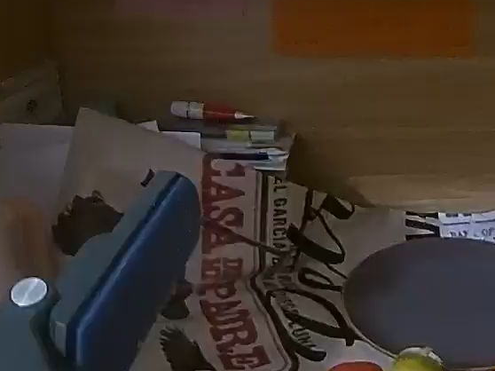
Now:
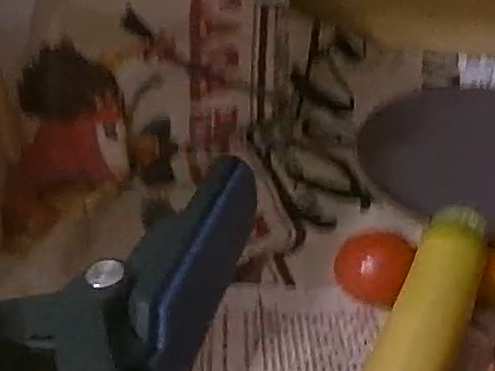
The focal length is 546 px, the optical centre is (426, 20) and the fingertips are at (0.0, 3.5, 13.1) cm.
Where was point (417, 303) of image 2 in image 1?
out of view
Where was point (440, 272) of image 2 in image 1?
out of view
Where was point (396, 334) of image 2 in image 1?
out of view
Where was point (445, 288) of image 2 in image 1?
out of view
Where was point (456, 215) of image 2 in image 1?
[419, 349]
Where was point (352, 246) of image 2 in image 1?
out of view
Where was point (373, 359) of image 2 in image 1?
out of view
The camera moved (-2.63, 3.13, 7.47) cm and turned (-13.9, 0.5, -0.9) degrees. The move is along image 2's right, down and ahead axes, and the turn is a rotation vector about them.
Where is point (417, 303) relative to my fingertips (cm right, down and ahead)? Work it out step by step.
Match in image 1: out of view, so can't triangulate
Depth ~ 22.4 cm
Right of the camera ~ -0.4 cm
Down from the camera ~ 12.9 cm
Offset = (right, down, depth) - fingertips = (-0.4, 12.9, 22.4) - (0.0, 3.5, 13.1) = (-0.4, 9.4, 9.3) cm
Between the fingers? no
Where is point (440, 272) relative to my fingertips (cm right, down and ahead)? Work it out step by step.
Match in image 1: out of view, so can't triangulate
Depth ~ 23.9 cm
Right of the camera ~ 0.7 cm
Down from the camera ~ 11.9 cm
Offset = (right, down, depth) - fingertips = (0.7, 11.9, 23.9) - (0.0, 3.5, 13.1) = (0.7, 8.4, 10.8) cm
Between the fingers? no
